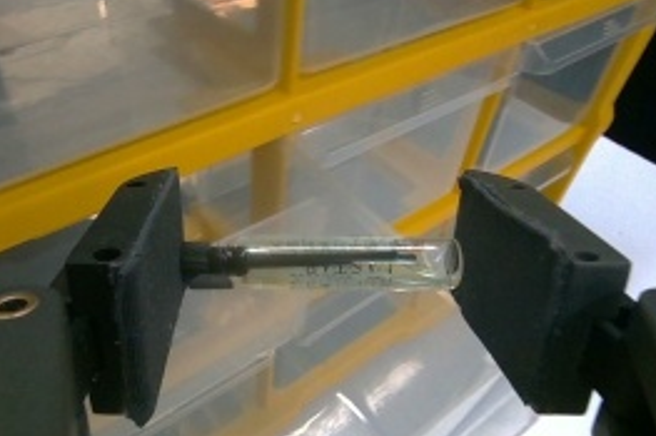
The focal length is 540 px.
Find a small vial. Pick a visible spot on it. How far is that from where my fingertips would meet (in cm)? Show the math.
Where the fingertips would meet: at (308, 236), depth ≈ 10.8 cm
Small vial: at (387, 265), depth ≈ 9.1 cm
Ahead = object depth − fingertip depth = 9.1 − 10.8 = -1.7 cm
Right of the fingertips ≈ 1.3 cm
Down from the fingertips ≈ 0.6 cm
Total distance = √(ahead² + right² + down²) = √((-1.7)² + 1.3² + 0.6²) = 2.2 cm
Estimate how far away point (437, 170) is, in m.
0.256
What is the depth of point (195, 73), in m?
0.141
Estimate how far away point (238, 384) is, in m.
0.283
